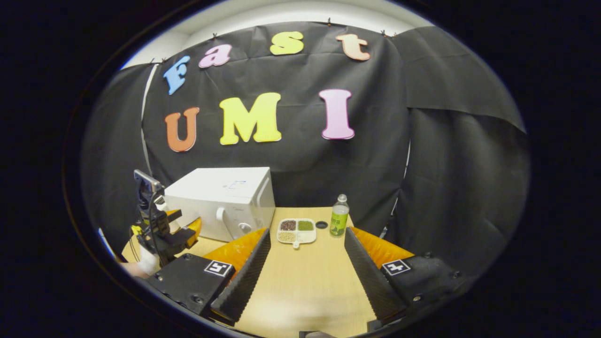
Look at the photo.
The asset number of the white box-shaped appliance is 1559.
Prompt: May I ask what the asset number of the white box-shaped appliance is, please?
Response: 1559

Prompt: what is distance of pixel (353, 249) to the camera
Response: 11.2 cm

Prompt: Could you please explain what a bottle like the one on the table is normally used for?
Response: It is normally used for holding a liquid, such as a drink.

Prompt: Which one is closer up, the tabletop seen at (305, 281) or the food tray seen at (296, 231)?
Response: The tabletop

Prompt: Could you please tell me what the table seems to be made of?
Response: Light-coloured wood

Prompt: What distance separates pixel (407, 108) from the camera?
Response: 64.6 cm

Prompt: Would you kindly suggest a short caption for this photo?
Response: Robot gripper facing a tabletop scene

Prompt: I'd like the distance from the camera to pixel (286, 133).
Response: 76.9 cm

